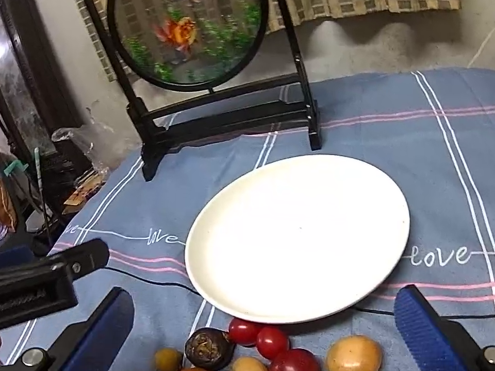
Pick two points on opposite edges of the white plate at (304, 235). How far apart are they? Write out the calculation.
Physical size ~ 24.8 cm
Edge pixels: (186, 267), (408, 212)
Apparent size = sqrt((408 - 186)**2 + (267 - 212)**2) = 229 px
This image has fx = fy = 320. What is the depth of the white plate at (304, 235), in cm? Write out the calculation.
Distance = focal length * physical size / apparent size = 320 * 24.8 / 229 = 34.7 cm
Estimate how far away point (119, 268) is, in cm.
41.6
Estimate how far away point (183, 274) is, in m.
0.37
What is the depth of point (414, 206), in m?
0.34
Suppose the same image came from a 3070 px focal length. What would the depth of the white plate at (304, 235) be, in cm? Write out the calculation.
Distance = focal length * physical size / apparent size = 3070 * 24.8 / 229 = 332.5 cm
